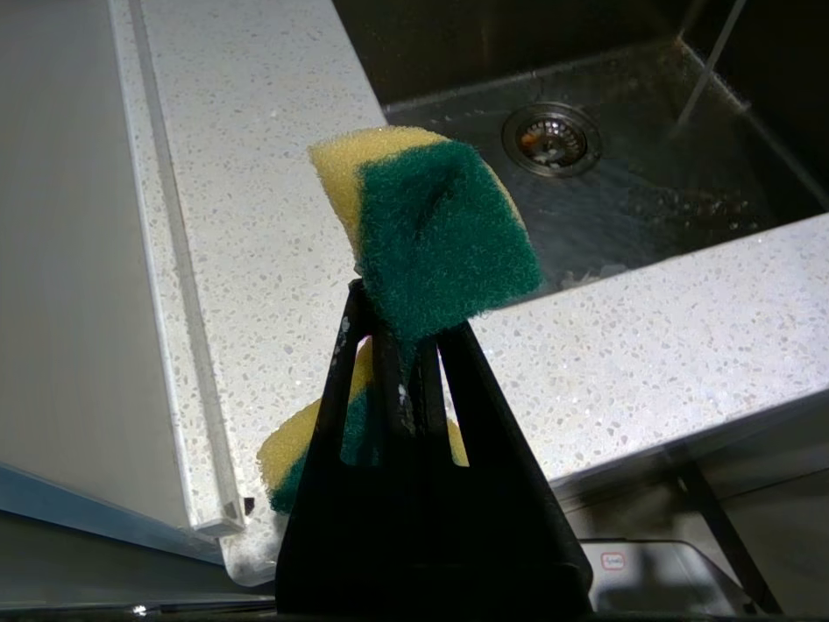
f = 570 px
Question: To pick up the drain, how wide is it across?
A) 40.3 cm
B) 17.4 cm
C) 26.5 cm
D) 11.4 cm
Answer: D

